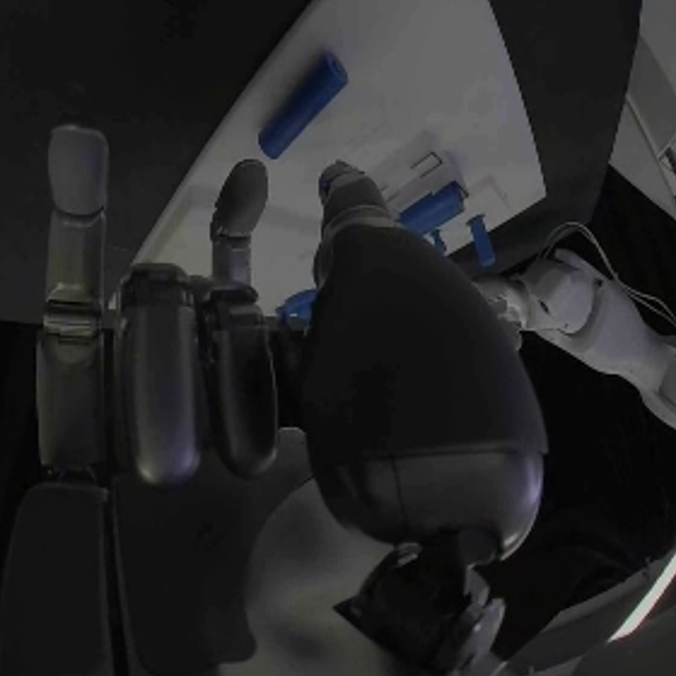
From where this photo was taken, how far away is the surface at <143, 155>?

13.8 centimetres.

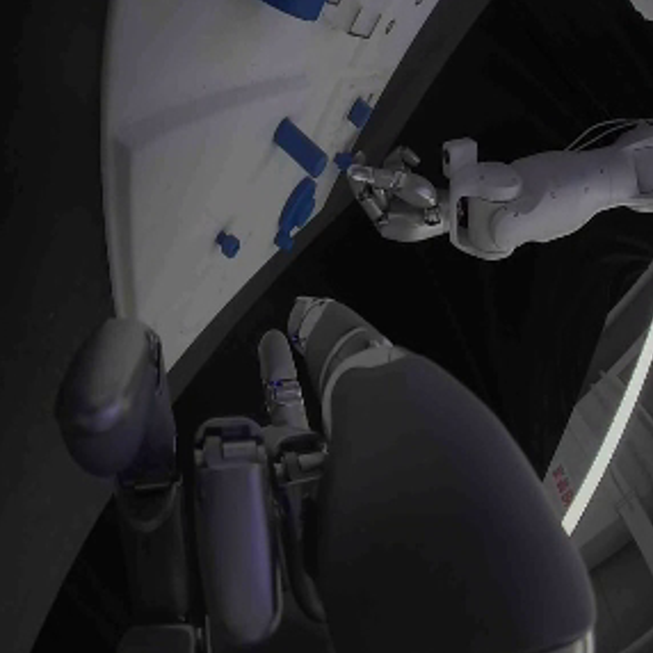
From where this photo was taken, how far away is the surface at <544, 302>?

98.0 centimetres.

